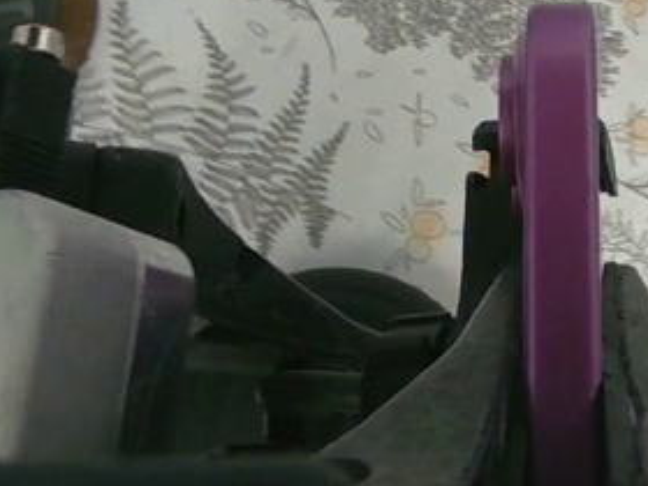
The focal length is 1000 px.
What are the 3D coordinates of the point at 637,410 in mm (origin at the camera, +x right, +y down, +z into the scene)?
(28, 15, 89)

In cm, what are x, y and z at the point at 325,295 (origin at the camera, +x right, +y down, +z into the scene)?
(0.2, 1.8, 36.1)

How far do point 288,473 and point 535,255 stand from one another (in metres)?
0.068

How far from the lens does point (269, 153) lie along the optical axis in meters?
0.385

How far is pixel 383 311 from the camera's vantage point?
35.2cm

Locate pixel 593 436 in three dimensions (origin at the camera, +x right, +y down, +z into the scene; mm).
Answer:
(27, 20, 100)

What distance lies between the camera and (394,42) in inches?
15.45

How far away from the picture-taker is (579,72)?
104mm

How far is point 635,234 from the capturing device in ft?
1.225

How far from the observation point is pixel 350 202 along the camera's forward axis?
38.1 centimetres

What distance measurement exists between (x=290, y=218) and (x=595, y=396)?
283 millimetres

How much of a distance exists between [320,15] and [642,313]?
29.9 cm

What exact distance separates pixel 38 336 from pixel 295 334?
10.9cm

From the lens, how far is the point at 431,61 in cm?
39.1

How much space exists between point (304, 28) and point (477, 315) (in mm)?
291

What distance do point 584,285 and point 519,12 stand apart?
1.023 ft

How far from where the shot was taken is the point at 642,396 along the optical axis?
0.297ft

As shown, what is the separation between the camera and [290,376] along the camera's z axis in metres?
0.214
